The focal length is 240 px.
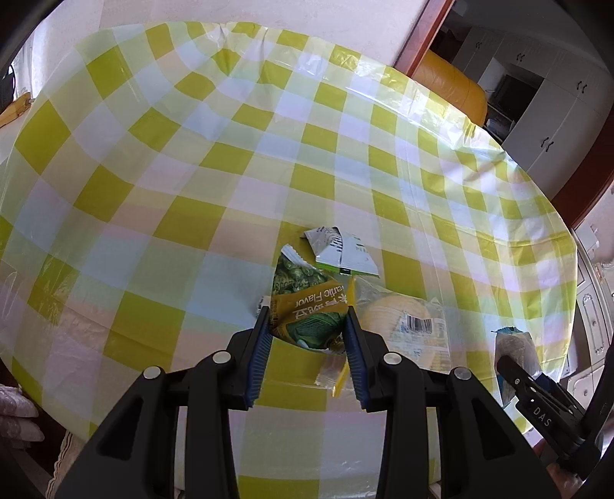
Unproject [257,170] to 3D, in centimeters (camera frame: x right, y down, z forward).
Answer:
(-6.1, -10.2, 26.7)

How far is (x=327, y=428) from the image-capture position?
0.136 metres

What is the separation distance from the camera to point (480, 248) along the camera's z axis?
1.098 feet

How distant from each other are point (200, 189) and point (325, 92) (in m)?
0.304

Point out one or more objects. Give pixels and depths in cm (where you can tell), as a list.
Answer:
- yellow-green checked plastic cloth (191, 172): 23.3 cm
- clear zip bag (406, 322)

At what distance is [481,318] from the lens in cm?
24.7

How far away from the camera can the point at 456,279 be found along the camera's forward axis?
272 millimetres

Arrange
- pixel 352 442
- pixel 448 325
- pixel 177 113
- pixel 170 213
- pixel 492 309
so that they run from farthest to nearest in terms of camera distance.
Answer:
pixel 492 309 > pixel 177 113 > pixel 448 325 > pixel 170 213 > pixel 352 442

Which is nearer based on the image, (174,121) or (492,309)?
(174,121)

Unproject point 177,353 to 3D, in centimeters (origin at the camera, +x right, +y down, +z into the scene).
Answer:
(-9.0, 6.8, 13.6)

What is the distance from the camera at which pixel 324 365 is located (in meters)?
0.164

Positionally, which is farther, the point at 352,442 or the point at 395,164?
the point at 395,164

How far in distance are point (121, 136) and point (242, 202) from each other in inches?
7.01

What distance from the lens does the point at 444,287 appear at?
0.254 metres

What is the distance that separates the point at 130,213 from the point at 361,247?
222 mm

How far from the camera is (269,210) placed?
9.27 inches

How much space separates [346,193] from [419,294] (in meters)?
0.153

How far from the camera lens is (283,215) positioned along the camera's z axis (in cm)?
23.8
